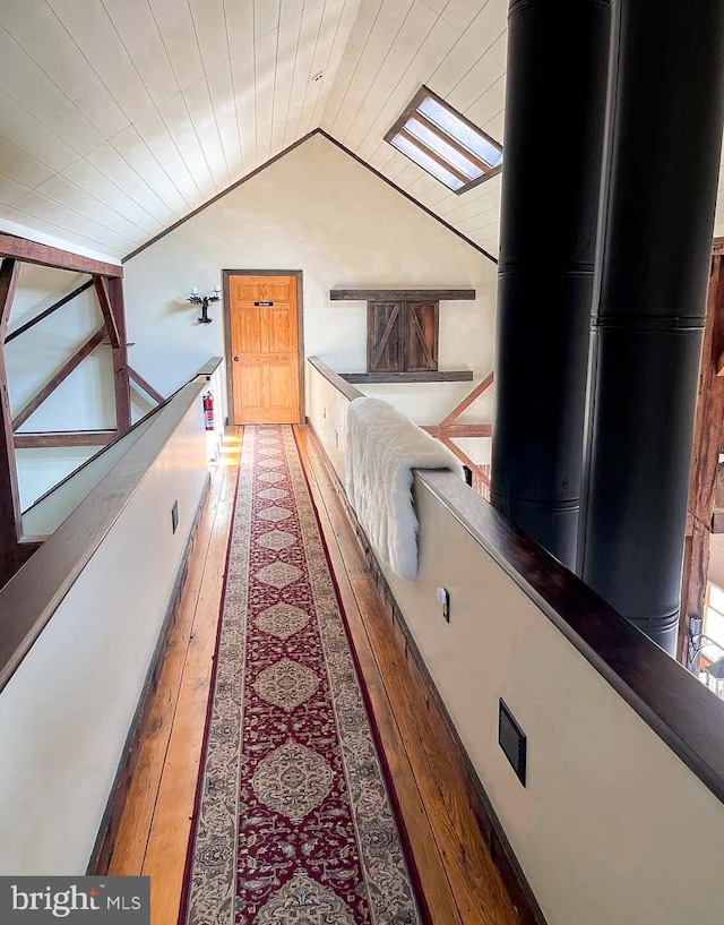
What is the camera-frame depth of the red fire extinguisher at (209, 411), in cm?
583.6
